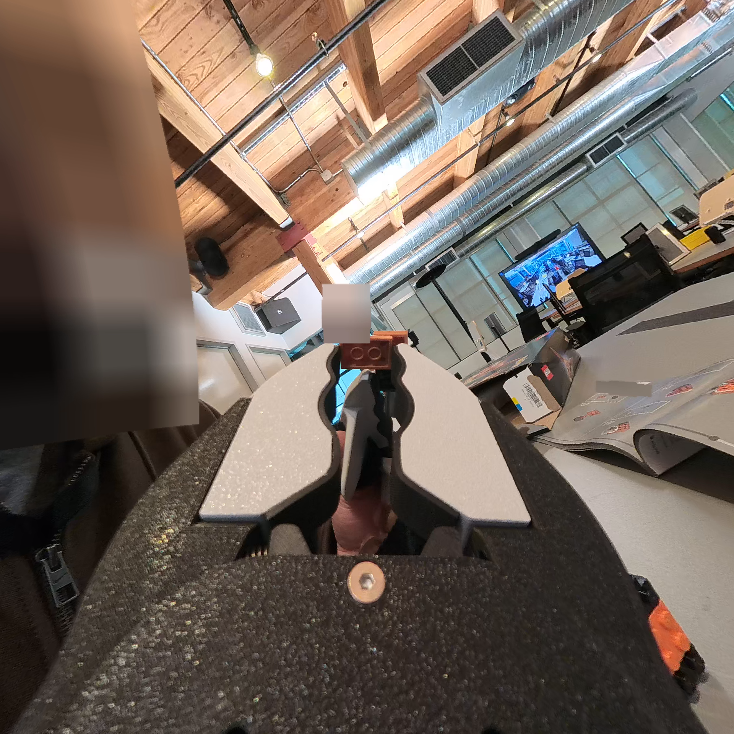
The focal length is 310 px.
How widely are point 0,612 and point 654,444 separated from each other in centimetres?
38.3

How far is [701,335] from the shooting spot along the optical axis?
0.372 m

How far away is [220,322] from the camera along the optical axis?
138.25 inches

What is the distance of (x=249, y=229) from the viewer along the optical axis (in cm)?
345.2

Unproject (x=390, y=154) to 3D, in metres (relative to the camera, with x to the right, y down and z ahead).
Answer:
(0.196, -1.746, 2.528)

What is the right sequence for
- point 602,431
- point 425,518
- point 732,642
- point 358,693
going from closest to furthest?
point 358,693, point 425,518, point 732,642, point 602,431

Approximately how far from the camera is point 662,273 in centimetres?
181.4

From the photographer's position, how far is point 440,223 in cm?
473.2

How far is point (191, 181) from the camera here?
2.679m

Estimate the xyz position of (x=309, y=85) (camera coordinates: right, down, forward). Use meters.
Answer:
(-0.457, -2.247, 2.461)

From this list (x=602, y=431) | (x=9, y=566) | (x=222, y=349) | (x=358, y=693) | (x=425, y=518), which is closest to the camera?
(x=358, y=693)

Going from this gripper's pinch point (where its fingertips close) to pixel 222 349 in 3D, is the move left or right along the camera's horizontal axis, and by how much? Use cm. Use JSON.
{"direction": "left", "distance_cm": 157.6}

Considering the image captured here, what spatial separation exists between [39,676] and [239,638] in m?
0.214

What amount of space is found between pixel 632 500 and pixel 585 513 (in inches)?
7.49

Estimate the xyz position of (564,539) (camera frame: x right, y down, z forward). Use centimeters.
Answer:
(3.9, 3.4, 6.0)

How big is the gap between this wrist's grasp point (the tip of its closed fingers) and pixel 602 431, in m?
0.251

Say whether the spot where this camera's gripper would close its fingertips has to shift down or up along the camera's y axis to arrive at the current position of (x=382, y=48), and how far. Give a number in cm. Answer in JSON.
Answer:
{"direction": "up", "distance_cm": 264.1}

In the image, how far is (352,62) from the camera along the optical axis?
2276mm

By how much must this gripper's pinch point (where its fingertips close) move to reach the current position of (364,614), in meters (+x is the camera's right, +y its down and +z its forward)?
(0.000, 0.046, -0.098)

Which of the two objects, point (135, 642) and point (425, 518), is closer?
point (135, 642)

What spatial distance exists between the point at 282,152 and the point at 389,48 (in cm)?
122.4

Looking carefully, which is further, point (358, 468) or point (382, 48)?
point (382, 48)

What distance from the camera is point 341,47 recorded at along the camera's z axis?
7.476 feet

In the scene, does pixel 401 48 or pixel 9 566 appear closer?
pixel 9 566

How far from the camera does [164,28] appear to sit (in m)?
1.791

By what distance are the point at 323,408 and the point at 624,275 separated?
7.886 ft

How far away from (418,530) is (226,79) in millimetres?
3103
